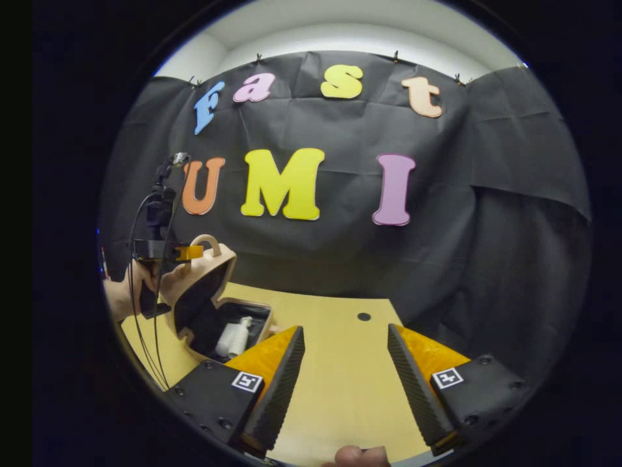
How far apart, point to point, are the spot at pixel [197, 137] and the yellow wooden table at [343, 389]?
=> around 136.4 cm
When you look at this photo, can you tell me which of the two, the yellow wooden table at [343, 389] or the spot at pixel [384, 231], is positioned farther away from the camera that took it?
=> the spot at pixel [384, 231]
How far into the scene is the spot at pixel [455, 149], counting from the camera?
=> around 75.9 cm
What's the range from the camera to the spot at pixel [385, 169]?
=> around 79.3 cm
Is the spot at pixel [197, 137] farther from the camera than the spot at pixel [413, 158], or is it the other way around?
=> the spot at pixel [197, 137]
